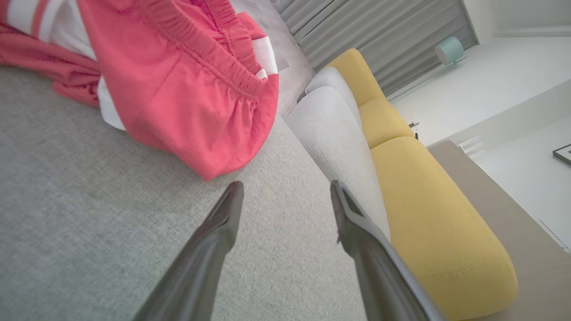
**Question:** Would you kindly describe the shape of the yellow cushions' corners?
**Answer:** Rounded

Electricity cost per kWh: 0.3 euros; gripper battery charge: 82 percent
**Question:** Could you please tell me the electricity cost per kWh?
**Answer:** 0.3 euros

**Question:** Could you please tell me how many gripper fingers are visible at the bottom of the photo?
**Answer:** There are two gripper fingers visible.

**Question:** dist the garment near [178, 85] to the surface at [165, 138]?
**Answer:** About 3.1 cm

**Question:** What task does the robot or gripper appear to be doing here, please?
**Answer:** Picking up clothing from a sofa

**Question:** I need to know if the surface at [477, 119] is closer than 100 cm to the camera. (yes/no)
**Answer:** No

